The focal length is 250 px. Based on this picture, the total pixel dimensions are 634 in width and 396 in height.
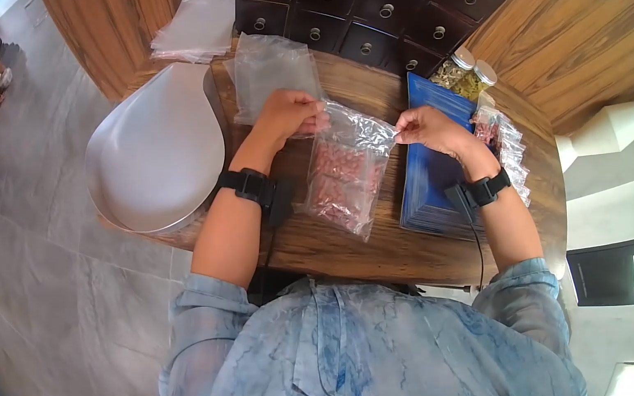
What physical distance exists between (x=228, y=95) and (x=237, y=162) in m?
0.159

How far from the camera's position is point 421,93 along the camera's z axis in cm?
43.8

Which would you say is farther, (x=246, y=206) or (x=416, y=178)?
(x=416, y=178)

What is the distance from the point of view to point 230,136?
360 mm

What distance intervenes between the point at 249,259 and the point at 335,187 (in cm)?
15.5

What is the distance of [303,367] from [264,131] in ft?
0.862

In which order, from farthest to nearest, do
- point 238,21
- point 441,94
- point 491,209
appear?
point 441,94
point 238,21
point 491,209

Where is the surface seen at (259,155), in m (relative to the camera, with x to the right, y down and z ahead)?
(-0.071, -0.052, 0.304)

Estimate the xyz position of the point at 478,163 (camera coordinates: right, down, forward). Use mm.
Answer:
(212, -46, 283)

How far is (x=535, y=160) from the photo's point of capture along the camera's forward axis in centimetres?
50.7

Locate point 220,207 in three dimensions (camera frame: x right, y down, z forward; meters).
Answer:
(-0.115, 0.011, 0.287)

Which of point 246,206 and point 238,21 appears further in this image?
point 238,21

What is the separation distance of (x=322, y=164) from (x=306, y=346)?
0.245m

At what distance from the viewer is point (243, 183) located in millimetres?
292

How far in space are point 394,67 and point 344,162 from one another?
25.7 centimetres

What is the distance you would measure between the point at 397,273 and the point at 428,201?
0.131m

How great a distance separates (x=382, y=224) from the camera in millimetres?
392

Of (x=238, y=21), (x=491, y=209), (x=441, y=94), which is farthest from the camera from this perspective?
(x=441, y=94)

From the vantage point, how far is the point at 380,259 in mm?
378

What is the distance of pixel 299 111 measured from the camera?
1.109 feet

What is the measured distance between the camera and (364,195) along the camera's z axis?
1.190 feet

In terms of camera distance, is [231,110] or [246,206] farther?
[231,110]

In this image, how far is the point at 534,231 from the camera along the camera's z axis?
0.257m
